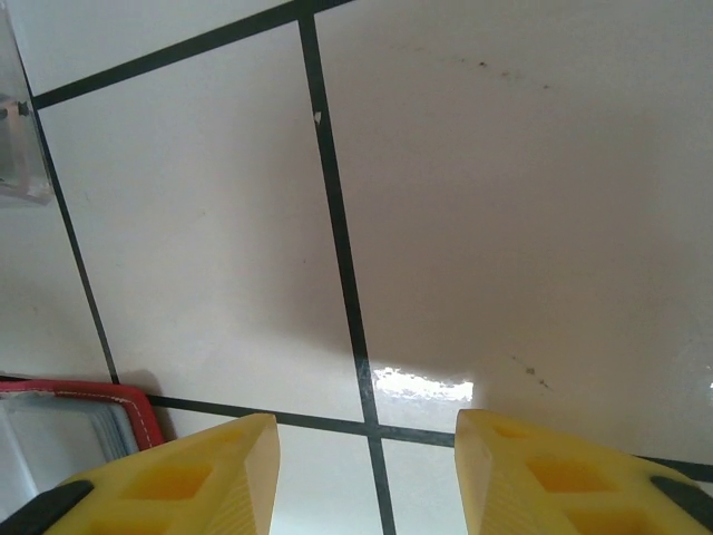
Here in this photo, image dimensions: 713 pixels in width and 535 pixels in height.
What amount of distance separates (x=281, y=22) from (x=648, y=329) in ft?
0.315

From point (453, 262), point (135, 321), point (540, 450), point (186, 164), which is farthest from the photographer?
point (135, 321)

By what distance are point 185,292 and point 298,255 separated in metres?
0.042

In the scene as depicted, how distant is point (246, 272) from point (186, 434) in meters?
0.069

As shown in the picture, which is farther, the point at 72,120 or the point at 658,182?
the point at 72,120

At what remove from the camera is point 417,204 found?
0.093 meters

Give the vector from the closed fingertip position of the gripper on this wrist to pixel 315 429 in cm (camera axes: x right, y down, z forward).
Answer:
(-1.3, 0.9, 2.9)

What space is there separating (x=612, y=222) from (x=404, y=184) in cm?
4.0

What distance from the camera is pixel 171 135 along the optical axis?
11.5cm

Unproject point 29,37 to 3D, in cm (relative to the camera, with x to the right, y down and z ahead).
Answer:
(-9.5, -6.8, 12.7)

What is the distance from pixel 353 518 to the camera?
12.5 centimetres

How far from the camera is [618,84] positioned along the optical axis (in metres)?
0.072

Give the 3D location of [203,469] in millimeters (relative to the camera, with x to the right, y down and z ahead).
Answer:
(-24, 31, 68)

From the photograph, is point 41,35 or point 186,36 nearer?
point 186,36

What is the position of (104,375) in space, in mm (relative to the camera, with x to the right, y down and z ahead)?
(-91, 37, 158)

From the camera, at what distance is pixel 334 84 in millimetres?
93

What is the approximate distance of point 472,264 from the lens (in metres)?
0.091

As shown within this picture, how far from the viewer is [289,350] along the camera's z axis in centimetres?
11.8

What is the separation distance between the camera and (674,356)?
3.15 inches

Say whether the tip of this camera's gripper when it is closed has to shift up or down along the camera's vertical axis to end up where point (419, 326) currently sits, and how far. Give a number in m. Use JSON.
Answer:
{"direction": "up", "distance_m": 0.022}

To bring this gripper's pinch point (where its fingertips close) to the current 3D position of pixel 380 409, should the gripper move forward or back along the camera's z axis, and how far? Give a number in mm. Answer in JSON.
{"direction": "forward", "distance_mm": 18}

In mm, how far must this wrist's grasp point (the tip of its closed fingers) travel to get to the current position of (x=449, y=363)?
24

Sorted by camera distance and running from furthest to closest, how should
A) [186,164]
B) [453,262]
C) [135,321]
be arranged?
[135,321] > [186,164] > [453,262]

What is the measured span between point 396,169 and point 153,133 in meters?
0.070

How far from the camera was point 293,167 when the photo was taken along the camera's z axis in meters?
0.102

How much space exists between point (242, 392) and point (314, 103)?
84 mm

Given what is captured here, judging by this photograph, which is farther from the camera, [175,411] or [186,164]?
[175,411]
